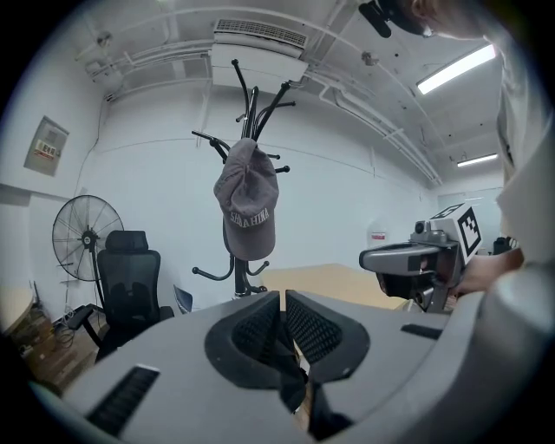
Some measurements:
the coat rack located at (251, 104) ↔ the grey cap located at (247, 204) distance - 0.41 metres
camera-nearest of the coat rack located at (251, 104) and the grey cap located at (247, 204) - the grey cap
3D dist point (221, 110) to point (377, 146) - 2.81 metres
depth reading for point (336, 220) - 1.65 metres
